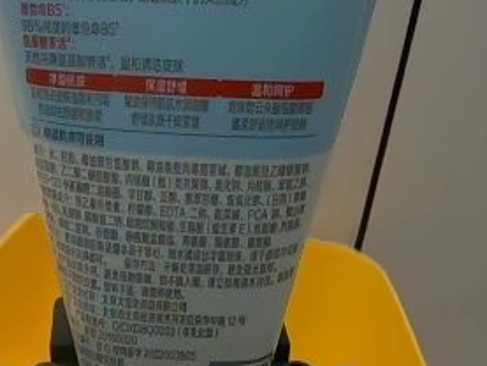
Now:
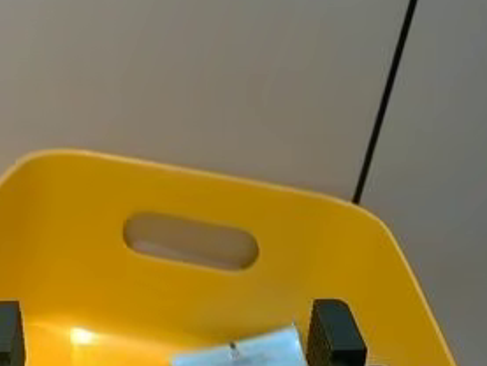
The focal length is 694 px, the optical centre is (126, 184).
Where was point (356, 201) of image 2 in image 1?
[357, 247]
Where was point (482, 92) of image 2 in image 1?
[472, 142]
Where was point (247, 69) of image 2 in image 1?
hidden
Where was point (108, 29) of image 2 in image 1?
hidden
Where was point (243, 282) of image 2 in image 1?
hidden
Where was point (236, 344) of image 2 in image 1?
out of view
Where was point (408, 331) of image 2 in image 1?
out of view
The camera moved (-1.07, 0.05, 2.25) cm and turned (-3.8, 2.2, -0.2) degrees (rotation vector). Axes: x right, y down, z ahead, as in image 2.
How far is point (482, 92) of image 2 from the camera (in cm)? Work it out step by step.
Same point in image 1: (472, 142)
Lens distortion: small
Corrected for the turn = (472, 142) rotated by (3.8, -2.2, 0.2) degrees = (442, 98)
Shift in x = 442 - 482 = -40 px
Pixels from centre = 442 - 126 = 316 px
Depth = (focal length × move right - pixels from centre × move ahead) / shift = (694 × (-1.07) - 316 × 2.25) / (-40) = (-742.58 - 711) / (-40) = -1453.58 / (-40) = 36.3 cm
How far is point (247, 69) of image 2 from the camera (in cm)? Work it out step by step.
Same point in image 1: hidden, so can't triangulate
Estimated depth ≈ 36.7 cm
